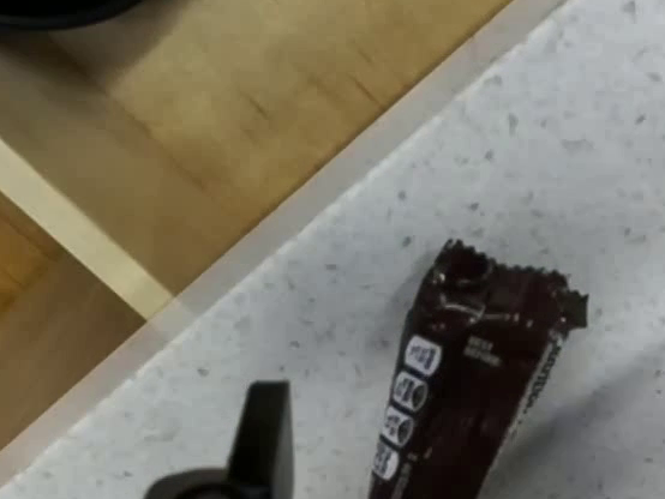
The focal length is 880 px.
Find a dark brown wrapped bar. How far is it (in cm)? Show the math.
Location: (468, 394)
Opposite edges: (394, 368), (509, 437)
Size in pixels = sqrt((509 - 394)^2 + (437 - 368)^2) = 134 px
Real size: about 2.9 cm
Distance from the camera = focal length * real size / size in pixels = 880 * 2.9 / 134 = 19.0 cm
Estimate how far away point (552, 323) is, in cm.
18.2
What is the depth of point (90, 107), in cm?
31.3
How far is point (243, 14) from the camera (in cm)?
32.0
